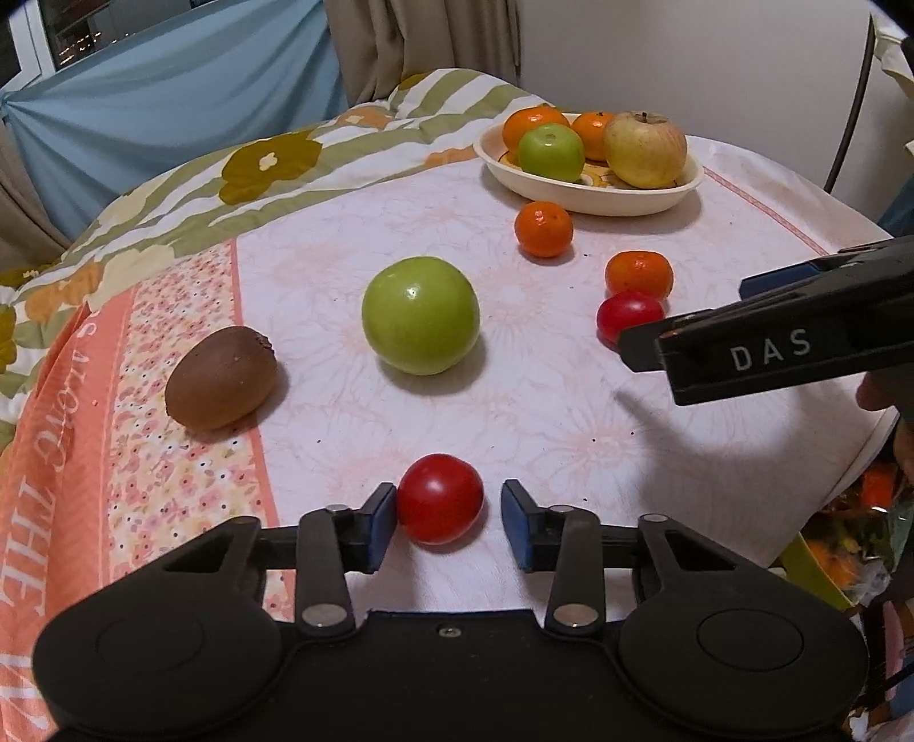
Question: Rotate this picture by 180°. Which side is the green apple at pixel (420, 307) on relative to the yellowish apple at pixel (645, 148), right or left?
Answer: Right

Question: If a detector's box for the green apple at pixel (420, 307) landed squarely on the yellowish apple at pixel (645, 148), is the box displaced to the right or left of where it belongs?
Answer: Right

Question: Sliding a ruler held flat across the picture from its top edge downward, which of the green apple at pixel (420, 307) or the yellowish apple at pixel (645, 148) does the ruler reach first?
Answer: The yellowish apple

